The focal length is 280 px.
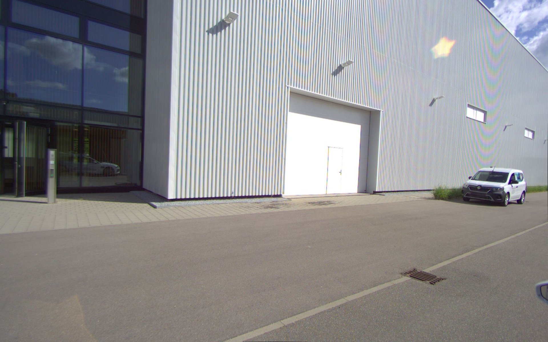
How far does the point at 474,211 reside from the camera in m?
10.5

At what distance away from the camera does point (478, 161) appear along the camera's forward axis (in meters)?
24.4

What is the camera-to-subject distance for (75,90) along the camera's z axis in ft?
34.0

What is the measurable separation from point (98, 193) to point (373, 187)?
12.9 m

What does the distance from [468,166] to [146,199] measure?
80.4 ft

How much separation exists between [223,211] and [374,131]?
10616 millimetres

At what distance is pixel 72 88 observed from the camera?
10338mm

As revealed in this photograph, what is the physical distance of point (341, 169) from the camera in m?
14.7

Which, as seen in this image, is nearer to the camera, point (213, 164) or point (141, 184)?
point (213, 164)

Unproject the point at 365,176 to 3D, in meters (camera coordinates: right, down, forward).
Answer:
(5.05, 0.18, 15.80)

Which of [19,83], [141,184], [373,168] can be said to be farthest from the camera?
[373,168]

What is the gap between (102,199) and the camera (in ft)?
29.1

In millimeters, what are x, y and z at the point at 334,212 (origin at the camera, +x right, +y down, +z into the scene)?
(1799, 1179, 8688)

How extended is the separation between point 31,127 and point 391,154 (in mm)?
17558

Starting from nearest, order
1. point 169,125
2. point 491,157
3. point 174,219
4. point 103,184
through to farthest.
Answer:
point 174,219 → point 169,125 → point 103,184 → point 491,157

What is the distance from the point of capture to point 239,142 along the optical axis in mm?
10166

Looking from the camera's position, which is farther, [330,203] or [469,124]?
[469,124]

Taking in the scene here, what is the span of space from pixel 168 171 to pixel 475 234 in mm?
8761

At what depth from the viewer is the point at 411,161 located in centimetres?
1755

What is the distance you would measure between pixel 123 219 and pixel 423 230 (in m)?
7.30

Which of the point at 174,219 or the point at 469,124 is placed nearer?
the point at 174,219

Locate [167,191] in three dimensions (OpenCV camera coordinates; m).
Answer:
(-3.40, 0.57, 8.77)

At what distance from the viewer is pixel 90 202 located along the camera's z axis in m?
8.21
